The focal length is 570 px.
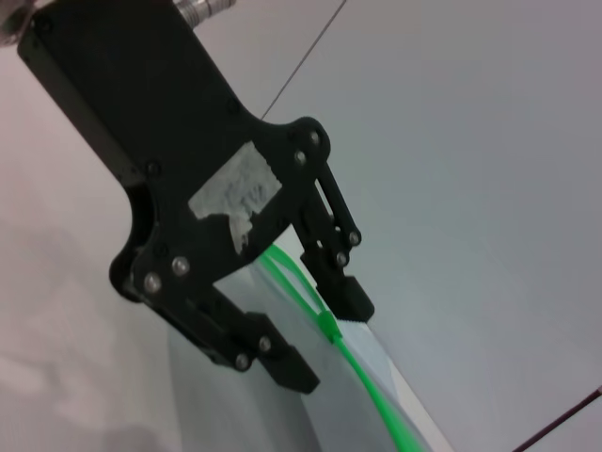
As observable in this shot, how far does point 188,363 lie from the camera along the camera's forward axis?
14.01 inches

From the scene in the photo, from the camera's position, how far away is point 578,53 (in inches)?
16.38

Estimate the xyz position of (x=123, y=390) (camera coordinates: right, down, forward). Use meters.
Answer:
(-0.101, 0.089, 0.315)

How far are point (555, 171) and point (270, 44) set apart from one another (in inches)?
13.34

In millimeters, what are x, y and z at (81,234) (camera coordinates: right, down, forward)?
(-150, 4, 380)

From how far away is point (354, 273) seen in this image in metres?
0.541

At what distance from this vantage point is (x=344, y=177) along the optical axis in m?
0.551

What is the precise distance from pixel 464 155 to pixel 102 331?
30.6 cm

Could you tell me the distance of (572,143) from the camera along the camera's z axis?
416mm

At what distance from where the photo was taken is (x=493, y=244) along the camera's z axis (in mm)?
449

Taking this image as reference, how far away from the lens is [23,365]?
0.289m

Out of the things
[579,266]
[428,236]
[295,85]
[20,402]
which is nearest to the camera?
[20,402]

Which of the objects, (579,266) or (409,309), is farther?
(409,309)

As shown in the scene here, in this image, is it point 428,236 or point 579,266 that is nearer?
point 579,266

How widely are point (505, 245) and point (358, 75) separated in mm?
213

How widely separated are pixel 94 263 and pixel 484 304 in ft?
0.956

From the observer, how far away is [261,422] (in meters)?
0.358

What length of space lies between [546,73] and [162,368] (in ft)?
1.126

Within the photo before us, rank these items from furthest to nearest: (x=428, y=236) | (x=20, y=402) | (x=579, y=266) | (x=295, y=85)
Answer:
(x=295, y=85) > (x=428, y=236) > (x=579, y=266) > (x=20, y=402)

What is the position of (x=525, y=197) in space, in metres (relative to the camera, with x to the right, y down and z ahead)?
(0.165, -0.023, 0.435)

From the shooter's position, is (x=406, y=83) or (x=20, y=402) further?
(x=406, y=83)

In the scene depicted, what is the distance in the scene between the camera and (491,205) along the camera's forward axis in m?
0.452

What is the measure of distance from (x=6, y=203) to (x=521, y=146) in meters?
0.364
